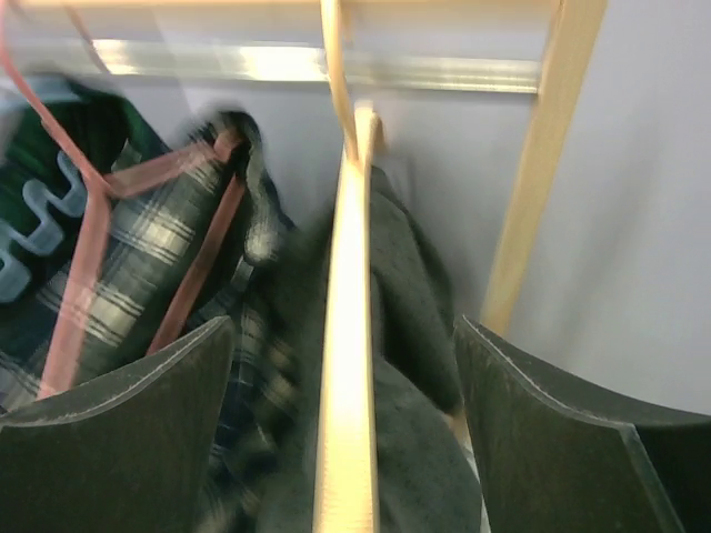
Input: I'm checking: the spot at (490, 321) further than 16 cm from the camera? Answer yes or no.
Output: Yes.
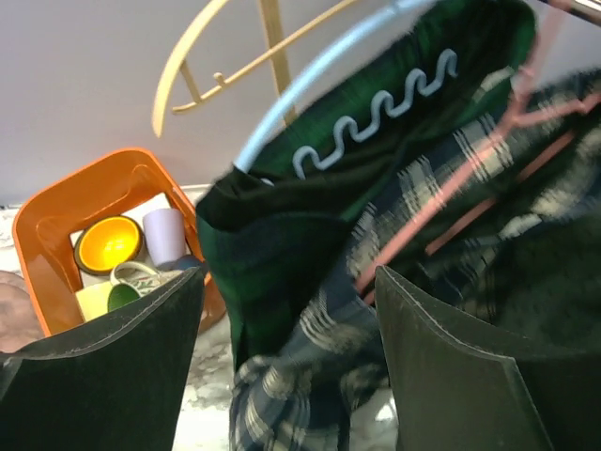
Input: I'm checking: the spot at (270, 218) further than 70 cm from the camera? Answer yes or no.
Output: No.
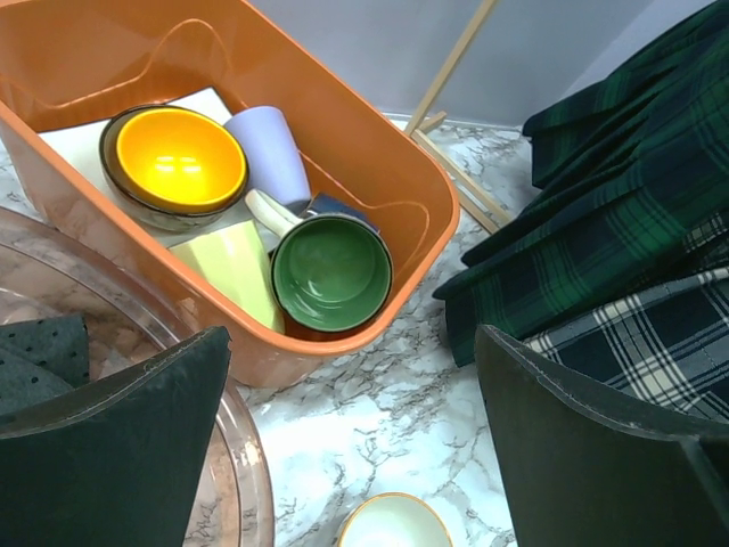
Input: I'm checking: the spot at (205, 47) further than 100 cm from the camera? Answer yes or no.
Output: No.
